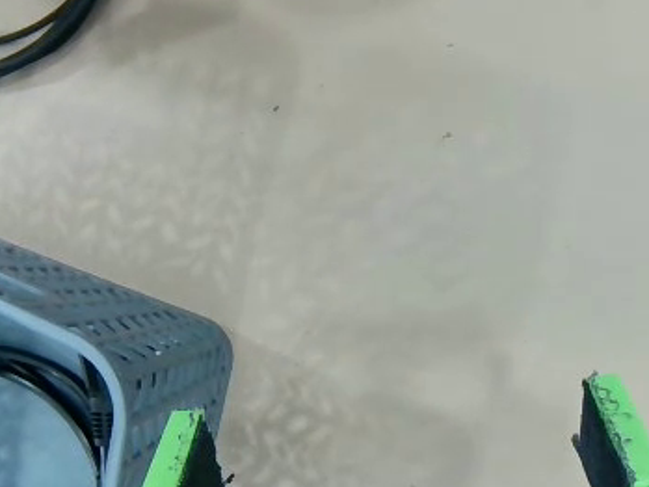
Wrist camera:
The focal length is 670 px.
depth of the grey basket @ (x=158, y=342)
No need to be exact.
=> 25 centimeters.
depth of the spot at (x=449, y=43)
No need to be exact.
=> 30 centimeters.
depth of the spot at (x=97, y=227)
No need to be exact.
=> 34 centimeters.
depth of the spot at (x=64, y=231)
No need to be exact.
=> 35 centimeters.
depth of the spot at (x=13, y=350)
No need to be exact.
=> 35 centimeters.
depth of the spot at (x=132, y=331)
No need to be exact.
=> 25 centimeters.
